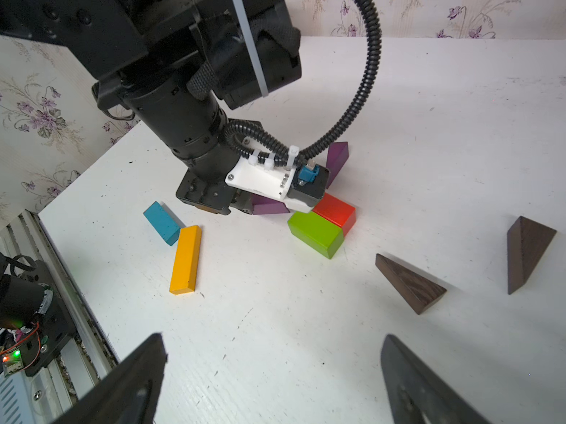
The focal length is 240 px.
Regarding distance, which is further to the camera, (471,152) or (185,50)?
(471,152)

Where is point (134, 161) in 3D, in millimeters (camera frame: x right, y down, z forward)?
(-332, -105, 518)

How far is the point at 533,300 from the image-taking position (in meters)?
0.235

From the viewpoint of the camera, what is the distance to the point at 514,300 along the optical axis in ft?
0.780

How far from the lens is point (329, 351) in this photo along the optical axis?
0.814ft

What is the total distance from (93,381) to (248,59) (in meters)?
0.375

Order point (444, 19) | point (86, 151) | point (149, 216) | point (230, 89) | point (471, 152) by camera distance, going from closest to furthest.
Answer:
1. point (230, 89)
2. point (471, 152)
3. point (149, 216)
4. point (444, 19)
5. point (86, 151)

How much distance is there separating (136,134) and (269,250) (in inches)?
19.22

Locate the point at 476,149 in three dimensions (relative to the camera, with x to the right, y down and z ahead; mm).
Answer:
(246, -76, 330)

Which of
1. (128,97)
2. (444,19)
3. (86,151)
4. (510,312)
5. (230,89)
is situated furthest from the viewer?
(86,151)

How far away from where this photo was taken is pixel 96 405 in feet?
0.195

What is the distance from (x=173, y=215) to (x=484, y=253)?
41.4 centimetres

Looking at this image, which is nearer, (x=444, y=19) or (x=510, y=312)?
(x=510, y=312)

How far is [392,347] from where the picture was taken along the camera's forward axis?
0.292ft

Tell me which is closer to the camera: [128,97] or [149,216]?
[128,97]

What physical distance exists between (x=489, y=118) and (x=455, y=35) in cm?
25.6

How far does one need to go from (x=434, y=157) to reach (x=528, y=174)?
9.3 cm

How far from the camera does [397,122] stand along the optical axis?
388 mm

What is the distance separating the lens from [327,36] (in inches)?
24.78

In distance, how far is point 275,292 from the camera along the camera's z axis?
0.292 metres

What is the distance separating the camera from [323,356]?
0.810 ft

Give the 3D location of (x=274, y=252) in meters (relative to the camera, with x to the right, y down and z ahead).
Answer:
(-0.012, 0.049, 0.320)

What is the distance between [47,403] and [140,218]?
0.826 ft
